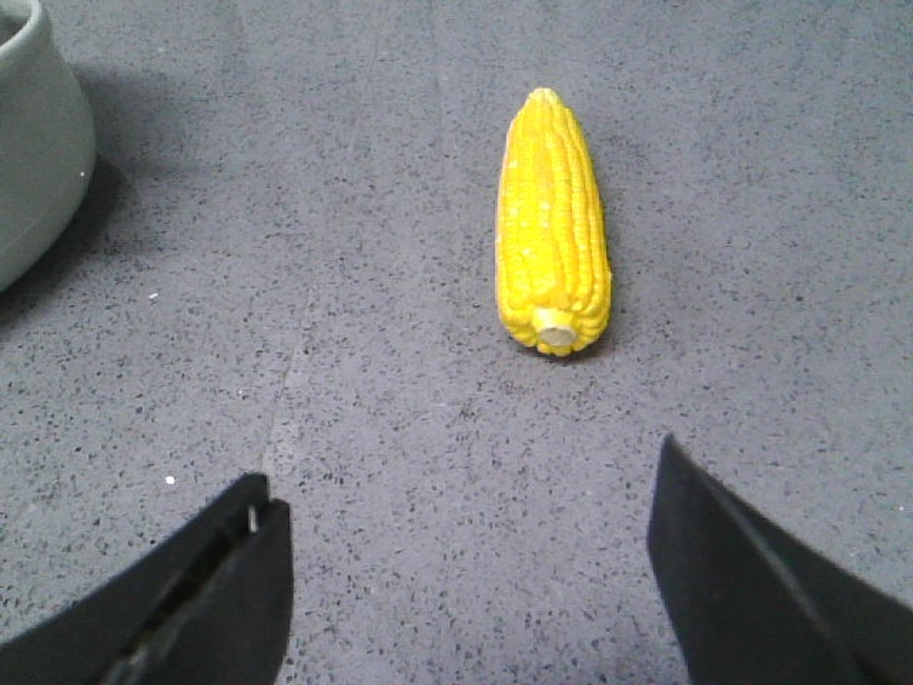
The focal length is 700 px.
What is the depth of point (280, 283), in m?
0.359
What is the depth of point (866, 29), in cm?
48.5
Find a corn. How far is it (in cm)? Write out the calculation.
Pixel: (549, 246)
Endpoints: (497, 222), (602, 222)
Size in the image = 602 - 497 = 105 px
True size ≈ 4.8 cm
Depth = focal length × true size / size in the image = 700 × 4.8 / 105 = 32.0 cm
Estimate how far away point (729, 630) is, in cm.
8.7
